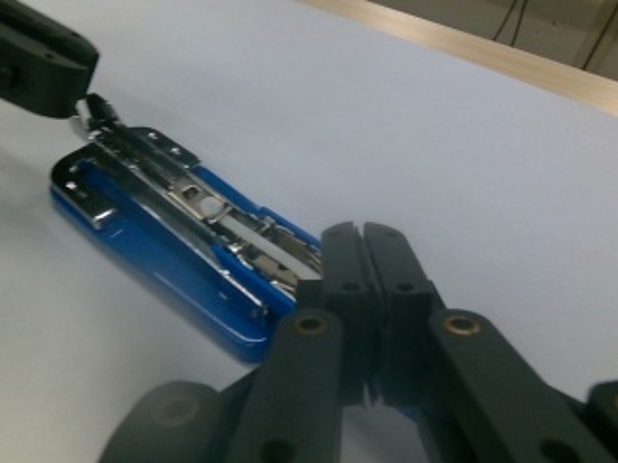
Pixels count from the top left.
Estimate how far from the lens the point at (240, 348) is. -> 0.14 m.
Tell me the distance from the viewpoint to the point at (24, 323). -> 0.15 m.
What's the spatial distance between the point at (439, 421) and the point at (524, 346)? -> 0.10 m.
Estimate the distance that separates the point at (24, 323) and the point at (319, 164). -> 0.14 m.
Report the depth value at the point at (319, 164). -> 0.21 m.
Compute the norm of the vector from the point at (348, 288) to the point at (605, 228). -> 0.17 m.
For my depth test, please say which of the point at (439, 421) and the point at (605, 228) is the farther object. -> The point at (605, 228).
